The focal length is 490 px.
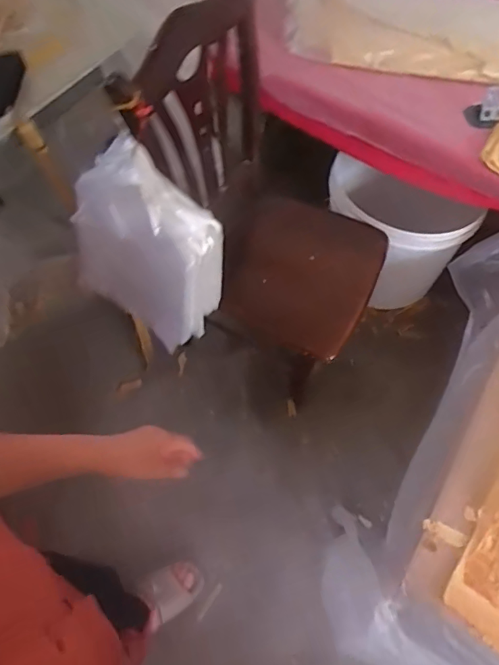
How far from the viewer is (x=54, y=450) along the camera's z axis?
55.2cm

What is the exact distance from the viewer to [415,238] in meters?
1.340

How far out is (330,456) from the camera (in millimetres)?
1494

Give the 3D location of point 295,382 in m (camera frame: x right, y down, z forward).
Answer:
(0.143, 0.155, 1.520)

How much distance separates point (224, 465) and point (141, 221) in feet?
2.928

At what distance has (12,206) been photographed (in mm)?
1582

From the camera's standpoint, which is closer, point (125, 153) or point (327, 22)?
point (125, 153)

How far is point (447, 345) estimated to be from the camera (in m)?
1.508

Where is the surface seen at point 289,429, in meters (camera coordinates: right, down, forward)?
(0.128, 0.306, 1.533)

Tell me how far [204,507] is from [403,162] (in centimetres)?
114.6

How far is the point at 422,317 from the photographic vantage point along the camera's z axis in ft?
5.262

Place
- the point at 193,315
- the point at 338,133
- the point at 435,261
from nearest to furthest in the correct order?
the point at 193,315 → the point at 338,133 → the point at 435,261

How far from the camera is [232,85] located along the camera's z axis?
117.3cm

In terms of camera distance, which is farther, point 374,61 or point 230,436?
point 230,436

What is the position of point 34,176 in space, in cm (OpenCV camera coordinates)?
(-67.9, -49.4, 153.6)

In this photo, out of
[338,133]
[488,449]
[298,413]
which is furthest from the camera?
[298,413]

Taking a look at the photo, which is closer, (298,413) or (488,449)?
(488,449)

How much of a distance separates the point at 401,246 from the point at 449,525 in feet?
2.511

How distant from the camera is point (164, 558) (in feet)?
4.709

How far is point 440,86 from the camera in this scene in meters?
1.317

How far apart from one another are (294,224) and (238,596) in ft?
3.410

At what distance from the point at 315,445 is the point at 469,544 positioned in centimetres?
66.5

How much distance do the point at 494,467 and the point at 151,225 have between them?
798 mm
